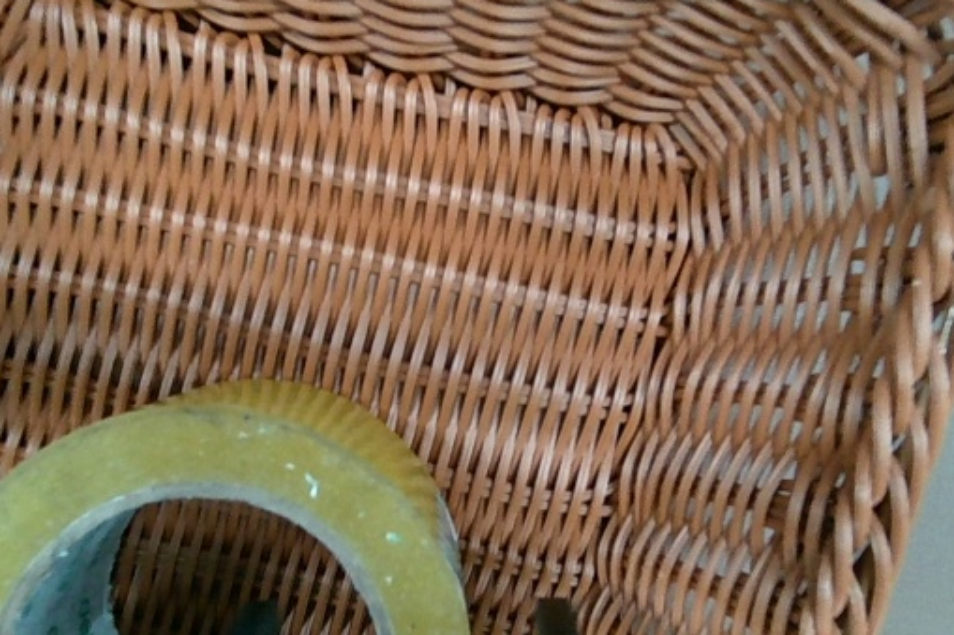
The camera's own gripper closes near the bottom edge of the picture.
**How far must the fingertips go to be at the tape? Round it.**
8 cm

